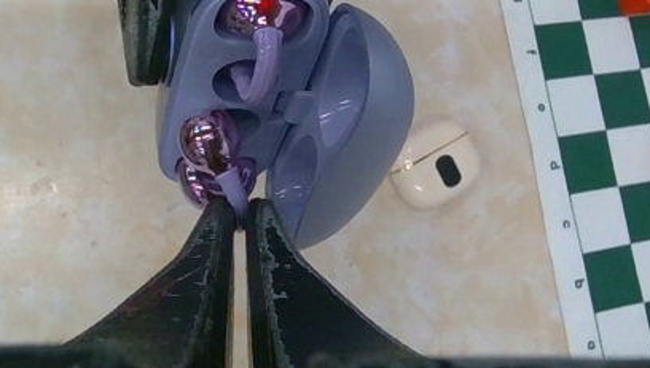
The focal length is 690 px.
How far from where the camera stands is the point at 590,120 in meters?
0.463

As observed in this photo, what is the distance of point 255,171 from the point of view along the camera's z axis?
0.491 ft

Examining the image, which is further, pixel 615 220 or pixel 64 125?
pixel 615 220

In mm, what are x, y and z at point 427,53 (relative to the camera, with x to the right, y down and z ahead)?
(63, -82, 433)

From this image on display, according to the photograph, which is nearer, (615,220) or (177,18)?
(177,18)

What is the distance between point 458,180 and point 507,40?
0.108 meters

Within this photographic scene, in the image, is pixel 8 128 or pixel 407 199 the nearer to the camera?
pixel 8 128

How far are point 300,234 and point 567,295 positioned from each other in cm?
33.8

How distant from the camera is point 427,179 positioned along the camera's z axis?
403 mm

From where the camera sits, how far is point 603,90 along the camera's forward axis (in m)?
0.467

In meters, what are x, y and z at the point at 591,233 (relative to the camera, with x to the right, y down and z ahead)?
(0.167, 0.030, 0.456)

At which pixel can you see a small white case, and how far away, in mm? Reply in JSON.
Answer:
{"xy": [434, 164], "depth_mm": 403}

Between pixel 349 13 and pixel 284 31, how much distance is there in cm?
1.3

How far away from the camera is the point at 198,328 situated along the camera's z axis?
82 mm

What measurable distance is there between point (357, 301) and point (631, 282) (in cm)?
18.3

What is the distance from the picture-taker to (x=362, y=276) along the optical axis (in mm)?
411

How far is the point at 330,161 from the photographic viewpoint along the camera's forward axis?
13.2cm

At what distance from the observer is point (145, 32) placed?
0.141m
